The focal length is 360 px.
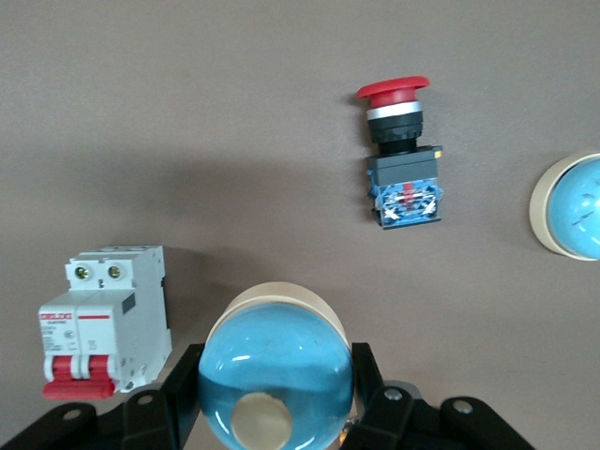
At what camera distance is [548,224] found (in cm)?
21.2

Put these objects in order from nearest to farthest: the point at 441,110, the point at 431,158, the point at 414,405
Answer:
the point at 414,405
the point at 431,158
the point at 441,110

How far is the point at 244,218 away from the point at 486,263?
15.5 cm

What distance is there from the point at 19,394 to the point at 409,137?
30.2 centimetres

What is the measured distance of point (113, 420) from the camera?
4.26 inches

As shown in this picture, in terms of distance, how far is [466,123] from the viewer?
21.5 centimetres

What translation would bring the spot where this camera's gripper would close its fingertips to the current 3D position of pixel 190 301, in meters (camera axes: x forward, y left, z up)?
(0.071, 0.061, 0.011)

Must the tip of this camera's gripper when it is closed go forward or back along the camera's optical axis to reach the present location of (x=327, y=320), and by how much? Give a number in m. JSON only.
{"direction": "back", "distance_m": 0.028}

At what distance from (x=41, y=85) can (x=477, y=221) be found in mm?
274

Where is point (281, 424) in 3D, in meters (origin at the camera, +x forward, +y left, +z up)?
(0.112, 0.006, -0.062)

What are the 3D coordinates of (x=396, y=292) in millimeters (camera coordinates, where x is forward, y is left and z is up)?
(233, -60, -43)

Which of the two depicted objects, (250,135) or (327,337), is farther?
(250,135)

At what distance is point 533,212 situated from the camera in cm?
22.1

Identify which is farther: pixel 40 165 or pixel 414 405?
pixel 40 165

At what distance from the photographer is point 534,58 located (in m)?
0.208

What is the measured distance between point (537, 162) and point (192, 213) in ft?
0.699

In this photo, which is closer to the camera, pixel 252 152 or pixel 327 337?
pixel 327 337

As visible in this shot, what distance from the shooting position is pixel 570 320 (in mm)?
236

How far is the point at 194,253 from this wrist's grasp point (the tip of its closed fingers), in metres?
0.096

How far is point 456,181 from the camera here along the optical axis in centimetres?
22.1

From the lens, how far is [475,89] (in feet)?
0.693

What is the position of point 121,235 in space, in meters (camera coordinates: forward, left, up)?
(0.227, 0.113, -0.006)

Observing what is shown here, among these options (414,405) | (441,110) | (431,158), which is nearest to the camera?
(414,405)

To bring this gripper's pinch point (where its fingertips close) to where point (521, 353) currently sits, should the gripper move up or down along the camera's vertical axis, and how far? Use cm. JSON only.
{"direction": "down", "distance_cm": 2.5}

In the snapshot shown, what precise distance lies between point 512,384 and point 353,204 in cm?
16.5

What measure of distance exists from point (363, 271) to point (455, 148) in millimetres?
93

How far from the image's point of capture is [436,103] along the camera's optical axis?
21.3cm
